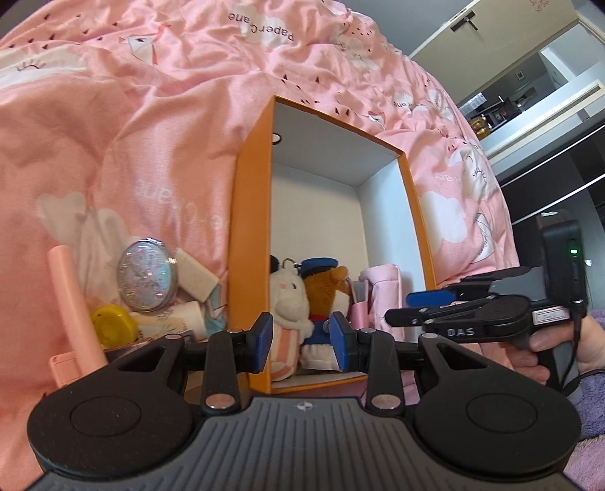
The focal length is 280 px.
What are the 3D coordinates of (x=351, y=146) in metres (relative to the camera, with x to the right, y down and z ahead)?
(0.067, -0.147, 0.369)

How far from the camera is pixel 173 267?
0.245 metres

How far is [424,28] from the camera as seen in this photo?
144.9cm

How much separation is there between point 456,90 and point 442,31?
2.155ft

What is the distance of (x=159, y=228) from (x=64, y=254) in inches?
4.36

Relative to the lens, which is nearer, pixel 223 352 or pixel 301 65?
pixel 223 352

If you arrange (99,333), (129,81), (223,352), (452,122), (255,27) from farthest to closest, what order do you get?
(452,122)
(255,27)
(129,81)
(99,333)
(223,352)

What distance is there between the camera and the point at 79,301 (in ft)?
0.559

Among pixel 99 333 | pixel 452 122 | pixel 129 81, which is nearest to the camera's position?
pixel 99 333

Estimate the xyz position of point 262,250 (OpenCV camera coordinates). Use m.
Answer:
(-0.032, -0.001, 0.218)

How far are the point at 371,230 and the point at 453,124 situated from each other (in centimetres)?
73.4

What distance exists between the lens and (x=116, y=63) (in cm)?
25.9

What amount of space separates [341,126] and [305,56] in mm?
349

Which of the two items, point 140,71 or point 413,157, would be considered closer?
point 140,71

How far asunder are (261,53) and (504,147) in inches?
119.83

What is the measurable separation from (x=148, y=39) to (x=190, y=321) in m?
0.466

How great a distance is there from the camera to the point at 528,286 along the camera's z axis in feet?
0.600

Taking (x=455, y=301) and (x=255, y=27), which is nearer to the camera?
(x=455, y=301)

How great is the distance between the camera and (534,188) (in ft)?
4.817

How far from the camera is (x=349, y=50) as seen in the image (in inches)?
27.50

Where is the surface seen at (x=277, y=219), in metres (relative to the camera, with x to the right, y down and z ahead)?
(-0.034, -0.043, 0.365)

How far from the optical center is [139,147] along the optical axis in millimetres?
266

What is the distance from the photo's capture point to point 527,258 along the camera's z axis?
4.831 feet
